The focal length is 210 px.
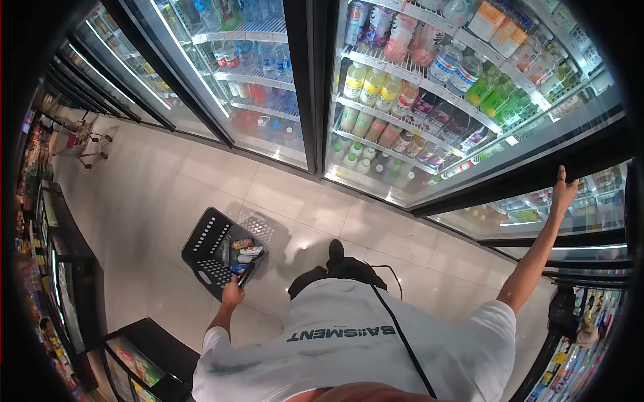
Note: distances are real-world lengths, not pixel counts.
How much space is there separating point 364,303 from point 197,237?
1.145 m

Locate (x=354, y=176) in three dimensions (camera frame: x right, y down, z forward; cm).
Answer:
(18.2, -21.3, 134.8)

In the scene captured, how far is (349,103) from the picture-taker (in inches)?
29.57

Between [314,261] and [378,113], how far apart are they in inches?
43.80

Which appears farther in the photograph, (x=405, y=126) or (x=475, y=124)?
(x=405, y=126)

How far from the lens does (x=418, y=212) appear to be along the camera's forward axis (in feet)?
3.973

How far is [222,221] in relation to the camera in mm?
1310

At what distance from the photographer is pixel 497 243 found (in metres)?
1.246

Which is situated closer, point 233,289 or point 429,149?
point 233,289

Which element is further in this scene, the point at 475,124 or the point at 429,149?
the point at 429,149

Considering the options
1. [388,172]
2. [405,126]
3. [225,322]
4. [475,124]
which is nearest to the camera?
[225,322]

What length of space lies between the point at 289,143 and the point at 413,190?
815 mm

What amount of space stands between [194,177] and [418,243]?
84.15 inches

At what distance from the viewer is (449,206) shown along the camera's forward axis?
89.8 cm

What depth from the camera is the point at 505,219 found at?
3.674ft

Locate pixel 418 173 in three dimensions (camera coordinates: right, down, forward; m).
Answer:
(0.550, -0.209, 1.144)

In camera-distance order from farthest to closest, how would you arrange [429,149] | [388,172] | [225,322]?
[388,172] > [429,149] > [225,322]

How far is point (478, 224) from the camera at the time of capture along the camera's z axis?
1213 millimetres

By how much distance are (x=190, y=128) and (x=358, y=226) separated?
1.623 metres

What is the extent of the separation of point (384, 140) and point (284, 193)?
91.9cm

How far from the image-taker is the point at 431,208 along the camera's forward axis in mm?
1071

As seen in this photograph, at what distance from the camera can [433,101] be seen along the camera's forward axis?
0.599 metres

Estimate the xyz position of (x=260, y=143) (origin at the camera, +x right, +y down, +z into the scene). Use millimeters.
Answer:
(-426, -419, 1227)
